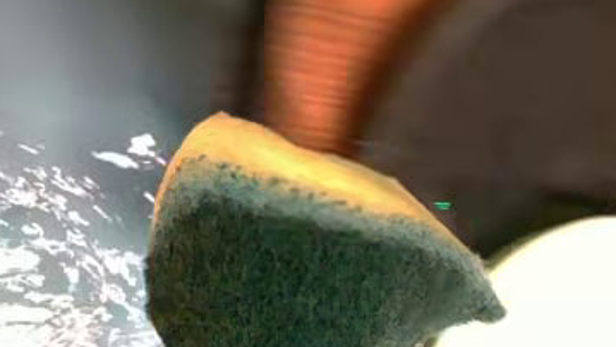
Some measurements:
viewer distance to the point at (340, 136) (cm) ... 22.1
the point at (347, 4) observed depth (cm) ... 21.6
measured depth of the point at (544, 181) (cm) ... 25.3
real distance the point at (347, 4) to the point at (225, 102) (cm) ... 5.9
